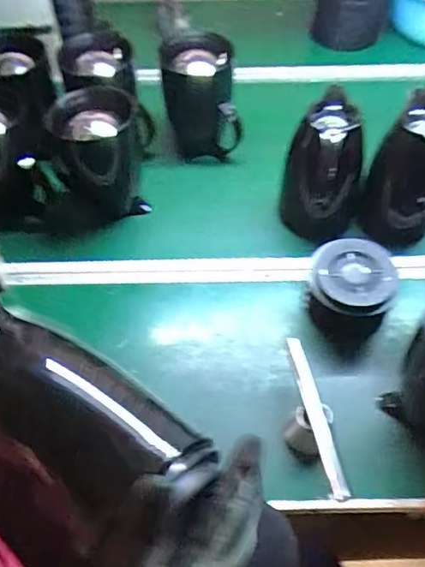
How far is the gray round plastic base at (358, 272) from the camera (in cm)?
74.5
